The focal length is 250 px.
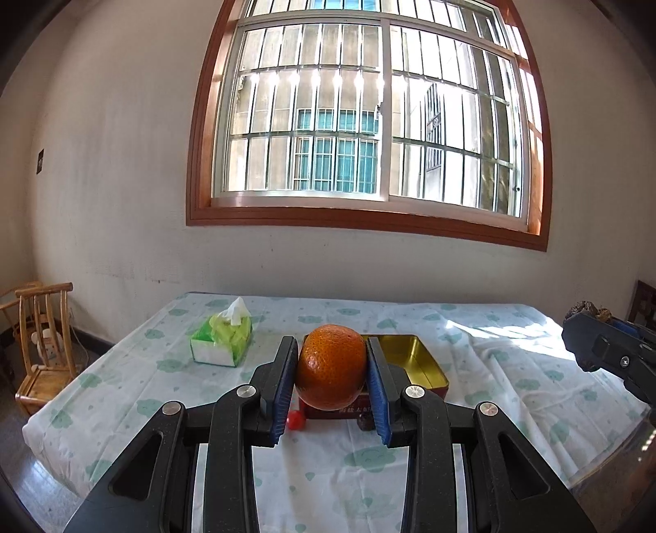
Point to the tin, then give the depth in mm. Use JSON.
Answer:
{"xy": [414, 361], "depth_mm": 486}

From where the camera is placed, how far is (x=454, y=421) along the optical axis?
0.07 metres

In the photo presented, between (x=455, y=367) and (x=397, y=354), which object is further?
(x=397, y=354)

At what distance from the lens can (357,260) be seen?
88.6 cm

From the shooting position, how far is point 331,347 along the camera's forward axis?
10.3 centimetres

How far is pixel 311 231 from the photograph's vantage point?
869 mm

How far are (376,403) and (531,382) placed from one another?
532mm

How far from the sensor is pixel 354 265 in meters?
0.89

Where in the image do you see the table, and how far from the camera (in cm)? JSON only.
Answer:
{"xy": [372, 478], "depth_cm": 23.2}

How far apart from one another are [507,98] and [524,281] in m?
0.97

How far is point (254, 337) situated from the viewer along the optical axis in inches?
21.69

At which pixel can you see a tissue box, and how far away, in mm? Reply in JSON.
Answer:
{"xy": [222, 342], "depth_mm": 426}

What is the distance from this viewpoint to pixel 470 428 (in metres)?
0.06

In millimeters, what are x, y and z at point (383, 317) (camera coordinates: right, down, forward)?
(153, 112, 698)

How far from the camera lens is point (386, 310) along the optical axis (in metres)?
0.75

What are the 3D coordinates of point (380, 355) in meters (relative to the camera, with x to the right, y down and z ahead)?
(0.022, 0.033, 0.102)

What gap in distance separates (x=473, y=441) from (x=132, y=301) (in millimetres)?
1415

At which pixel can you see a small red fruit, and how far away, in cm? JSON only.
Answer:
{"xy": [296, 420], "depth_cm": 30.5}

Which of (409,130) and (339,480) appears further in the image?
(409,130)

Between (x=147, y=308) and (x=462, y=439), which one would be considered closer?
(x=462, y=439)

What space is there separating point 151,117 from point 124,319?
104.5 cm
